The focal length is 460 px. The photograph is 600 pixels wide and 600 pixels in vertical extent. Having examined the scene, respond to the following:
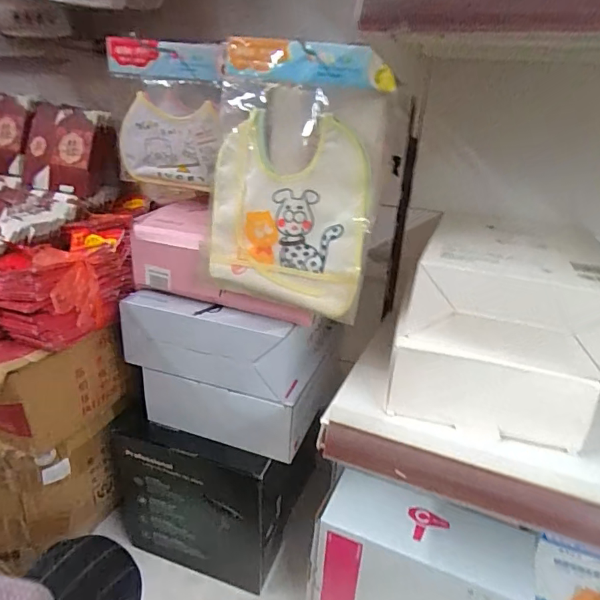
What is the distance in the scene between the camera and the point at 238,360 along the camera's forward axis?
0.610 meters

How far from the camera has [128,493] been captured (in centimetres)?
76.4

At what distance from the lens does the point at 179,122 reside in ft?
2.141

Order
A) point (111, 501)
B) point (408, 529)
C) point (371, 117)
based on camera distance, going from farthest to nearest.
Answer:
point (111, 501), point (408, 529), point (371, 117)

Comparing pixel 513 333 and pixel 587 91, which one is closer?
pixel 513 333

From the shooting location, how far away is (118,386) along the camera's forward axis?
2.414 feet

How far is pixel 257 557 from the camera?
2.415ft

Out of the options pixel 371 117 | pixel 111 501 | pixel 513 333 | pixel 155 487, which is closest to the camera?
pixel 513 333

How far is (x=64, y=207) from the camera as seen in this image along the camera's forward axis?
843 millimetres

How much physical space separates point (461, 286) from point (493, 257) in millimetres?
57

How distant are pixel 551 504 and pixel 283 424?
32.5 centimetres

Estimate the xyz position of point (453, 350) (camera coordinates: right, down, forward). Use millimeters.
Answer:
(162, 53, 483)

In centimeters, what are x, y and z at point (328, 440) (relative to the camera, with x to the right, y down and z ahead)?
(3.1, 15.1, 49.3)

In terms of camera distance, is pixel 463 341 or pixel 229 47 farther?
pixel 229 47

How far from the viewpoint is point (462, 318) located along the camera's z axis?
0.472 metres

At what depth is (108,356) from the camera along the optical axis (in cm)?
69.7

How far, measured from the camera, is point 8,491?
673 mm

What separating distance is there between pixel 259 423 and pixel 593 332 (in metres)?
0.416

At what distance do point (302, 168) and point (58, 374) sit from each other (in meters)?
0.426

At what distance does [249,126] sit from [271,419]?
1.240 ft

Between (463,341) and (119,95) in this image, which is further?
(119,95)

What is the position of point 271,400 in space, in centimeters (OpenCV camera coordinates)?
(-3.9, 13.5, 61.8)

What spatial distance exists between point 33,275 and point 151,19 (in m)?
0.530
